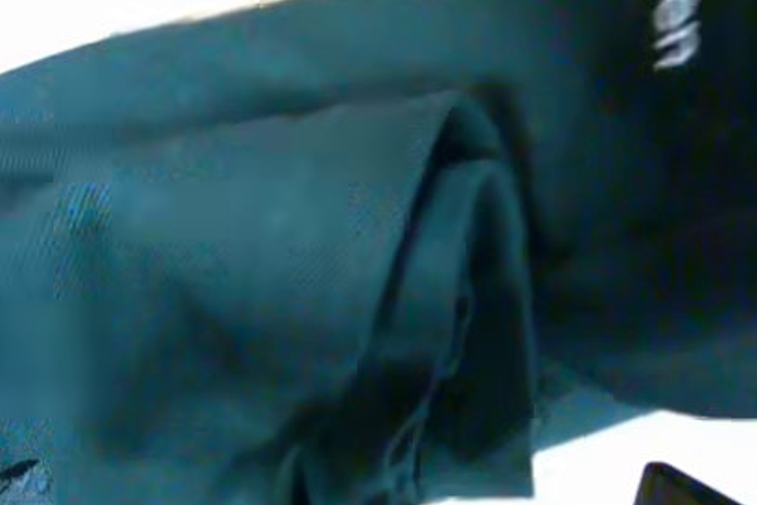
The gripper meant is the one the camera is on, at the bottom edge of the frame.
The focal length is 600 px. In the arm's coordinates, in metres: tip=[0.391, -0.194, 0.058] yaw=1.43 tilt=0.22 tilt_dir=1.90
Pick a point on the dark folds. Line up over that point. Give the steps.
Dark folds: at (310, 297)
Spot straight below the gripper: (312, 377)
Gap right in the image ≈ -0.001 m
Gap up in the image ≈ 0.019 m
Image right, in the arm's axes = (cos(yaw), sin(yaw)) = (cos(1.43), sin(1.43)) = (0.140, 0.990)
Image up, in the arm's axes = (-sin(yaw), cos(yaw)) = (-0.990, 0.140)
Move = gap right · image right + gap up · image up = -0.001 · (0.140, 0.990) + 0.019 · (-0.990, 0.140) = (-0.019, 0.002) m
New position = tip + move = (0.391, -0.194) + (-0.019, 0.002) = (0.372, -0.192) m
Length of the move = √((-0.019)² + 0.002²) = 0.019 m
Lined up to begin with (within 0.02 m)? 0.019 < 0.02, so yes
